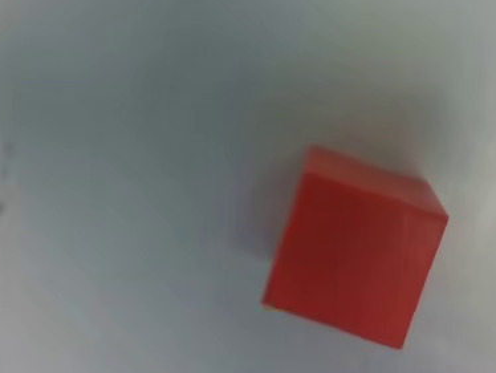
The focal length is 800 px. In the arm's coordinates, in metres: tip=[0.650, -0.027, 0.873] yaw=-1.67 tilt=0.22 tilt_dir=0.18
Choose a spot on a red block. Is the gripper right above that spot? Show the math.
Red block: pixel (365, 226)
Going straight down, the gripper lands at: (316, 163)
Error right in the image ≈ 0.013 m
Error up in the image ≈ -0.015 m
Image right, in the arm's axes = (cos(yaw), sin(yaw)) = (cos(-1.67), sin(-1.67)) = (-0.099, -0.995)
Image up, in the arm's axes = (-sin(yaw), cos(yaw)) = (0.995, -0.099)
Move = error right × image right + error up × image up = 0.013 × (-0.099, -0.995) + (-0.015) × (0.995, -0.099) = (-0.016, -0.011) m
New position = tip + move = (0.650, -0.027) + (-0.016, -0.011) = (0.634, -0.038) m
Distance to move = √((-0.016)² + (-0.011)²) = 0.019 m
Lined up (within 0.02 m)? 0.019 < 0.02, so yes
